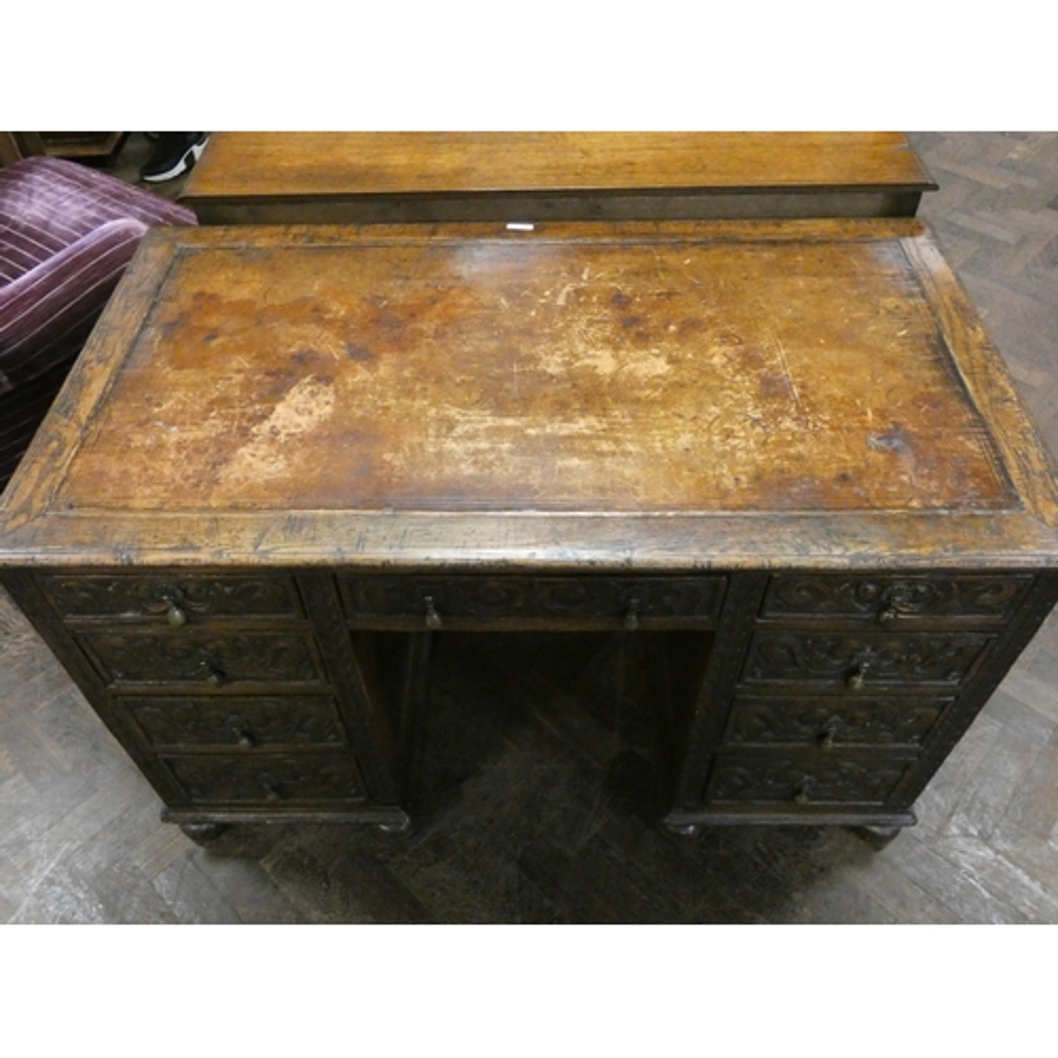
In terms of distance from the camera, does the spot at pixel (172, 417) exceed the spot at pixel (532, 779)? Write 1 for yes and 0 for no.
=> 0
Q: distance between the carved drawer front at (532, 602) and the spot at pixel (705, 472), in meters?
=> 0.24
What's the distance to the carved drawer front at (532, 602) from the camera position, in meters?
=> 1.25
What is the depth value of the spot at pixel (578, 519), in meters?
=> 1.20
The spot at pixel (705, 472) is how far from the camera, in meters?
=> 1.23
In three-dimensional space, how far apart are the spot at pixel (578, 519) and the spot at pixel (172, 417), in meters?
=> 0.48
